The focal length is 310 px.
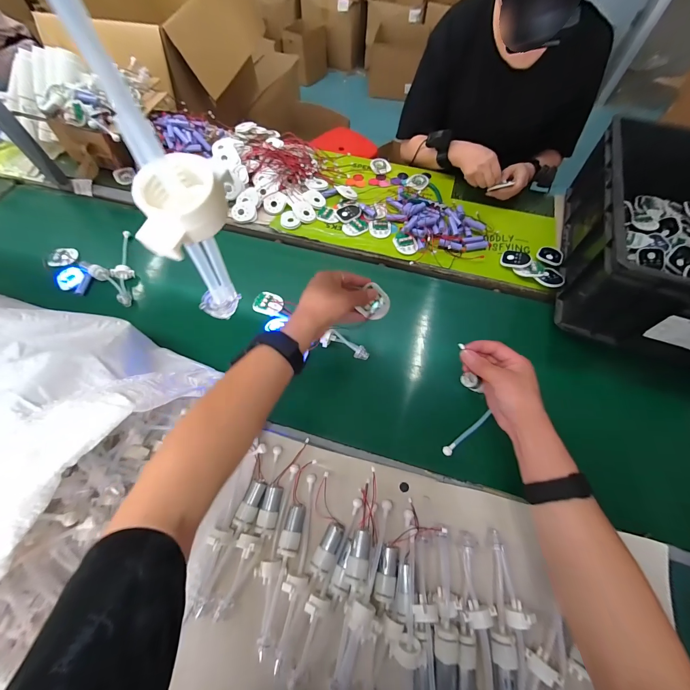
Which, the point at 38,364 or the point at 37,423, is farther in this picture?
the point at 38,364

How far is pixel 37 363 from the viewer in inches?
16.26

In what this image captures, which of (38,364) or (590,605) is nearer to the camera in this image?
(590,605)

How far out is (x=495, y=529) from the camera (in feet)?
1.41

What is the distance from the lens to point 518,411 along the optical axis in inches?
15.63

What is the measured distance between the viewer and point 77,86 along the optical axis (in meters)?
0.77

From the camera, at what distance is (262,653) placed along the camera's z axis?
1.211 feet

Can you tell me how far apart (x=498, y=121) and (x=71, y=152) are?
3.693ft

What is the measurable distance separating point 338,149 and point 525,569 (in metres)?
1.67

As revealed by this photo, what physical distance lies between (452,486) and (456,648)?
6.96 inches

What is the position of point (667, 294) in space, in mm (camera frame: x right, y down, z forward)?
(482, -76, 461)

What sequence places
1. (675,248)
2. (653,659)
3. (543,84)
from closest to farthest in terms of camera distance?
(653,659), (675,248), (543,84)

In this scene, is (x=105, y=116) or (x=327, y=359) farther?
(x=105, y=116)

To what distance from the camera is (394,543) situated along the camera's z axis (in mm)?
426

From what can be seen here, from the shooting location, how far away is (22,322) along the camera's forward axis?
0.43m

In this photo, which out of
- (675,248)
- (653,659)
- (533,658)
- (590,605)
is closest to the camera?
(653,659)

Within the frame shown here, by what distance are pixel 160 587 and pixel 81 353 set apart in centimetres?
34.3

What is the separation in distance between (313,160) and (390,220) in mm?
300

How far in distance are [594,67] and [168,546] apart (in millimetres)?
1200

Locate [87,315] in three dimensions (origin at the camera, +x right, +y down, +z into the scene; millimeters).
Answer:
(-403, -46, 483)

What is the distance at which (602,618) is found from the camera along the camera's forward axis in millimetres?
303

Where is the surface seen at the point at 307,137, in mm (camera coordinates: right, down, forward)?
(-234, -1313, 1952)

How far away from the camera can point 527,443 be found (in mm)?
391
